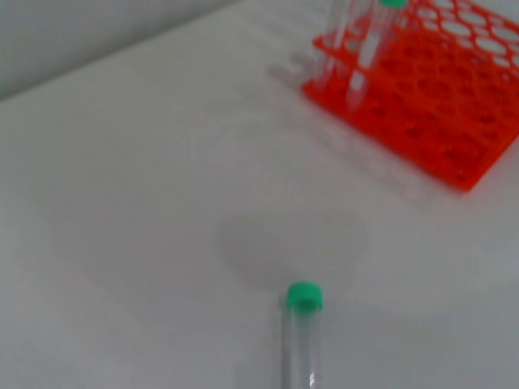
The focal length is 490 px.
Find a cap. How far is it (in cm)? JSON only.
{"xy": [303, 295], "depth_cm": 29.9}
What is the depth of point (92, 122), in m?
0.39
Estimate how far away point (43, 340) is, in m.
0.27
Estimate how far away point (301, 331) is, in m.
0.29
